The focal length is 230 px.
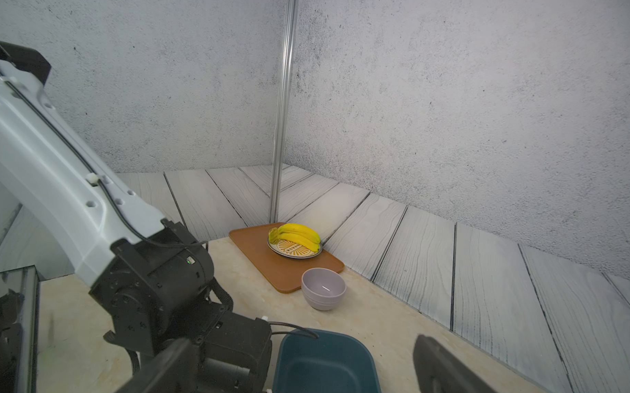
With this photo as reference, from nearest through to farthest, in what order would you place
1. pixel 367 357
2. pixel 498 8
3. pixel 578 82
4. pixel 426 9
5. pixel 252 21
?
pixel 367 357, pixel 578 82, pixel 498 8, pixel 426 9, pixel 252 21

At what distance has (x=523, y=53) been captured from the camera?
1.710 ft

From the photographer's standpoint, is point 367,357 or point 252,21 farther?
point 252,21

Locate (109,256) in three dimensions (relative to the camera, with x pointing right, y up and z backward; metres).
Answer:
(-0.162, -0.044, -0.172)

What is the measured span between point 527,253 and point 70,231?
75.1 centimetres

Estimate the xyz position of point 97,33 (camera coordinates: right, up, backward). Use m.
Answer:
(-0.463, 0.323, -0.491)

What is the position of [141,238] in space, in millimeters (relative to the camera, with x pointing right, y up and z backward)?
(-139, -31, -177)

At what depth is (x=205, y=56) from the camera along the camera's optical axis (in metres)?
0.661

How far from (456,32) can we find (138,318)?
30.12 inches

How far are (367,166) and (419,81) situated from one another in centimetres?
24.9

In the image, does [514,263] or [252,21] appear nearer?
[514,263]

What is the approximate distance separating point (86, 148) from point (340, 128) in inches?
26.59

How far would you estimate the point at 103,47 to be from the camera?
50.4 centimetres

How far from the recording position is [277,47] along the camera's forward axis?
0.806 m

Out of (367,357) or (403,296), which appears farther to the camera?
(403,296)

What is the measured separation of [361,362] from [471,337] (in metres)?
0.323

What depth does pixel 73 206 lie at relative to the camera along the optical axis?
0.172 meters

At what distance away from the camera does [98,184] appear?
18.0 centimetres

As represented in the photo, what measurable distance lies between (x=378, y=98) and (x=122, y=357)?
80.3cm

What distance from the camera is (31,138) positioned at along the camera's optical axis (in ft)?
0.549

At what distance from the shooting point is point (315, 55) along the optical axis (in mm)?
788

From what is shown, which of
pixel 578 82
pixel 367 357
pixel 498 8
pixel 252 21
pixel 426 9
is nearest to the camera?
pixel 367 357

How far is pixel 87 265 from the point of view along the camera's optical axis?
0.578 ft
